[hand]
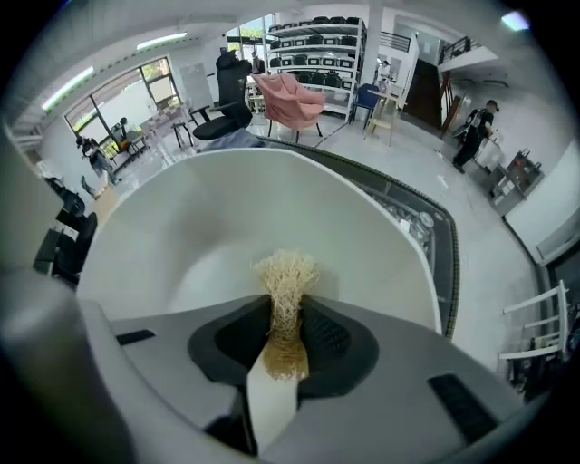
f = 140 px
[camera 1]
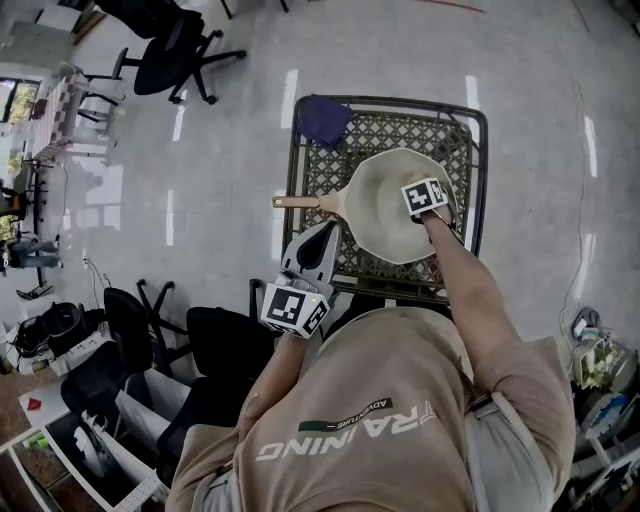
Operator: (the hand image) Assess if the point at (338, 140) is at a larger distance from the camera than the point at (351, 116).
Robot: no
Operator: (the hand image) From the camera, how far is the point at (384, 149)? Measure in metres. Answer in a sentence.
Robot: The z-distance from the camera to the point at (384, 149) is 1.58 m.
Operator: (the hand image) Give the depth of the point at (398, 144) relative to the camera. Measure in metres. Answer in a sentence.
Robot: The point at (398, 144) lies at roughly 1.73 m from the camera.
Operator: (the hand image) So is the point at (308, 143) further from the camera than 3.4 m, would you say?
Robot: no
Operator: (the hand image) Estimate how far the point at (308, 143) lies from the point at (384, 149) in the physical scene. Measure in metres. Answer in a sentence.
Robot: The real-world distance between the point at (384, 149) and the point at (308, 143) is approximately 1.13 m.
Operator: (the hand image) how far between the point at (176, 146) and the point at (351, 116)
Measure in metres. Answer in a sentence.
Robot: The real-world distance between the point at (176, 146) and the point at (351, 116) is approximately 3.63 m.
